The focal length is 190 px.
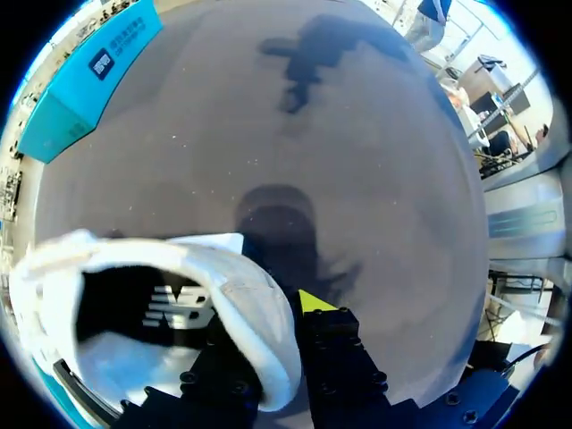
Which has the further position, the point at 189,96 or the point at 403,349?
the point at 189,96

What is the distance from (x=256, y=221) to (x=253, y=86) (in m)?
0.16

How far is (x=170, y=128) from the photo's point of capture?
6.51 inches

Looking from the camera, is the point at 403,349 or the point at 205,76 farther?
the point at 205,76

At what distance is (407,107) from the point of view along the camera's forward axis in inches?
7.36

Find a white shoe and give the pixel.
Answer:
(234, 282)

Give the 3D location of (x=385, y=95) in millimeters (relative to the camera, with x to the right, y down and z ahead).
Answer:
(136, -167, 187)

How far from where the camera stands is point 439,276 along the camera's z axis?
0.16 m

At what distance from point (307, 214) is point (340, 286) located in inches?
2.79

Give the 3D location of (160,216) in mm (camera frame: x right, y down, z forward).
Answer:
(-119, -2, 153)

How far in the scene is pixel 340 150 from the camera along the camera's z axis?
0.558ft

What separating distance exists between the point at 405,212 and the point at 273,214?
134 millimetres

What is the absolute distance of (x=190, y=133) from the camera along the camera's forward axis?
165mm

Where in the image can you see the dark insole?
(151, 314)

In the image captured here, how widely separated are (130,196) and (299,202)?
18.1 cm

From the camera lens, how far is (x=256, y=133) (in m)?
0.17

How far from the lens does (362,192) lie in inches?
6.52

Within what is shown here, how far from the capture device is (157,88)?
0.17 metres
